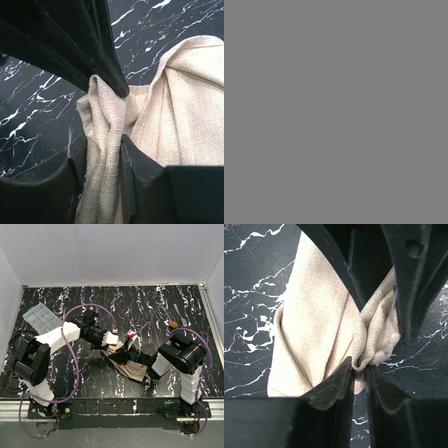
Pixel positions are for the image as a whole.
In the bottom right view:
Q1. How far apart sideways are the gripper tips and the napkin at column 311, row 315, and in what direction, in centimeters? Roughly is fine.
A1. About 4 centimeters to the left, I think.

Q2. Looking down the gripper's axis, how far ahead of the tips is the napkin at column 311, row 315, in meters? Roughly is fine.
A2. The napkin at column 311, row 315: 0.05 meters.

